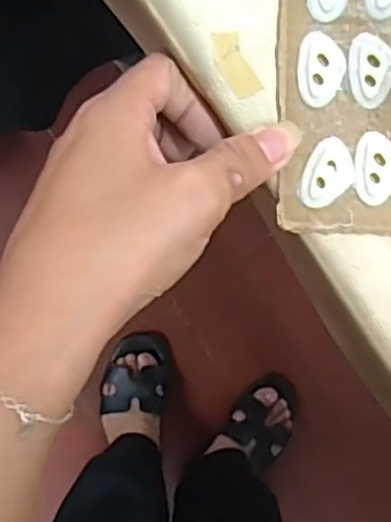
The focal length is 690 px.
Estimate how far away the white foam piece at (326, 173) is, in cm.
26.0
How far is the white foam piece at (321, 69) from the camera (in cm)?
25.6
